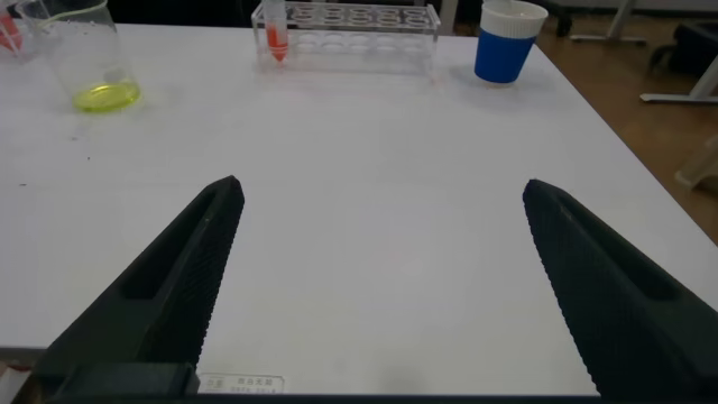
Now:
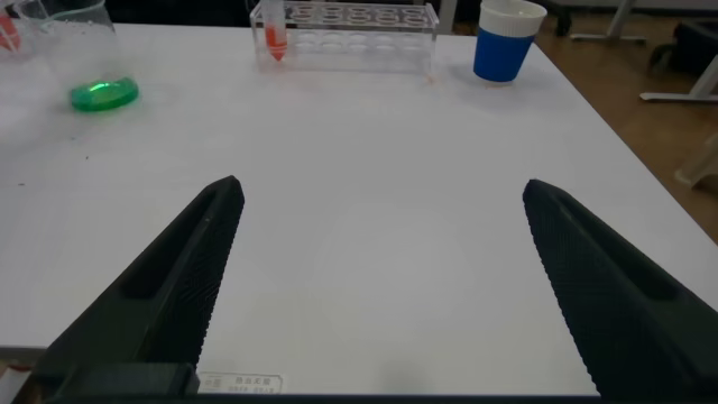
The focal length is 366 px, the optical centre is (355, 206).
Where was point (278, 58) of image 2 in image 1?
[280, 59]
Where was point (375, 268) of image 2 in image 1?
[376, 269]
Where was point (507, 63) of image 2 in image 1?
[508, 64]
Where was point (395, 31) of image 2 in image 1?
[396, 32]
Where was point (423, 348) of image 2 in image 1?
[424, 349]
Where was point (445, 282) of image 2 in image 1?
[447, 283]
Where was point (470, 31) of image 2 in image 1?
[471, 32]
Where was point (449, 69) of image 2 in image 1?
[450, 70]
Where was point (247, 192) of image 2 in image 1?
[246, 191]
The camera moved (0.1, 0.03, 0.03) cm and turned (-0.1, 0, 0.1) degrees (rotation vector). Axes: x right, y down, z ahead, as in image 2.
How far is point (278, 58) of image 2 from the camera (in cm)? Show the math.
In image 1: (280, 59)
Lens distortion: small
Without the rotation = (280, 59) rotated by (0.1, 0, -0.1) degrees = (280, 58)
Parallax in x = 280 - 278 = 2 px, too small to triangulate
Depth by eye ~ 50.4 cm
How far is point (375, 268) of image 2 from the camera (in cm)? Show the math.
In image 1: (376, 269)
Lens distortion: small
Without the rotation = (376, 269) rotated by (0.1, 0, -0.1) degrees = (376, 268)
Parallax in x = 376 - 375 = 1 px, too small to triangulate
Depth by eye ~ 27.6 cm
